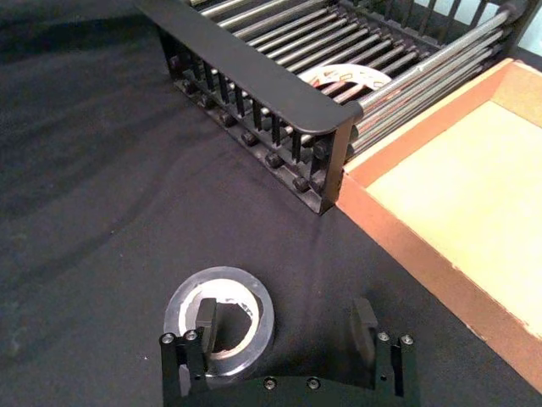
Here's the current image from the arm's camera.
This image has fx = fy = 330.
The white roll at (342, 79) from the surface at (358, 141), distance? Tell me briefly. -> Best guess: 119 mm.
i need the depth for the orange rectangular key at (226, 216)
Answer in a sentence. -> I can't answer that: there isn't an orange rectangular key in the photo.
